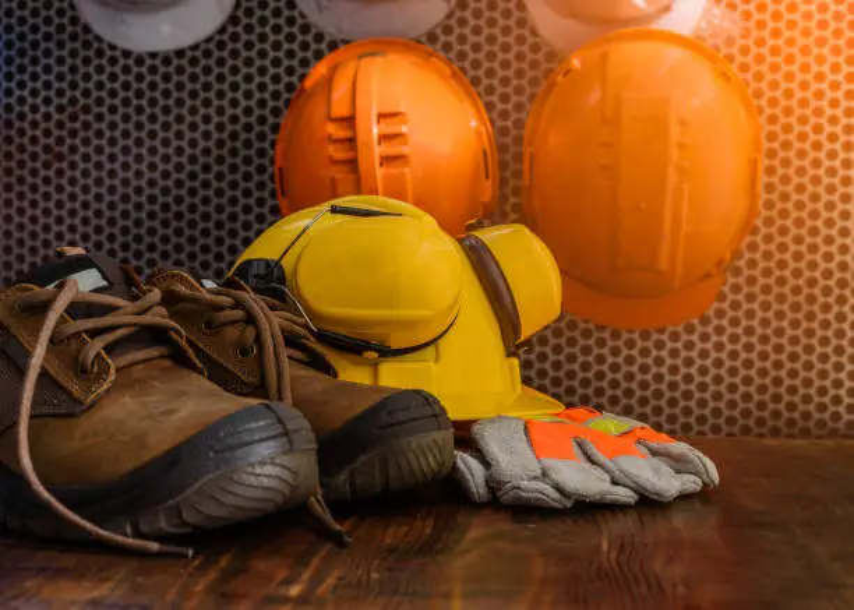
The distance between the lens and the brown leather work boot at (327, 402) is 103 cm.
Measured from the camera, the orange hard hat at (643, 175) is 131 cm away.
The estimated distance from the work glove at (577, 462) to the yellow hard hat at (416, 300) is 19 cm.
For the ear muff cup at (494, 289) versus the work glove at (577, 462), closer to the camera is the work glove.
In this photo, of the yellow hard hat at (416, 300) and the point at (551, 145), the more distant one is the point at (551, 145).
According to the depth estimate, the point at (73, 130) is 149 cm from the camera.
